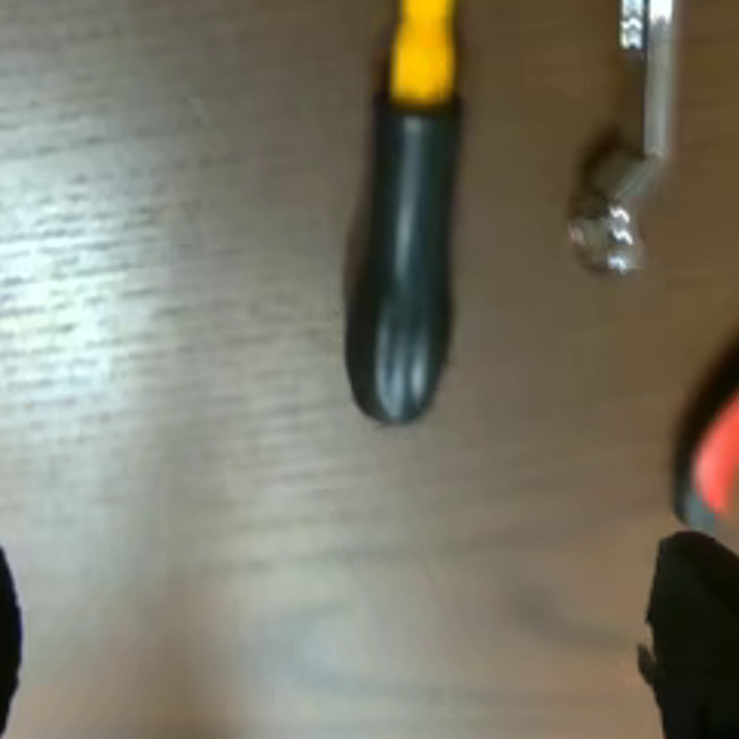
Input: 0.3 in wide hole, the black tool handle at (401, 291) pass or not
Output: nope
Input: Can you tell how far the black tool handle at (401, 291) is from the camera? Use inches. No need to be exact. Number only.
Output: 8
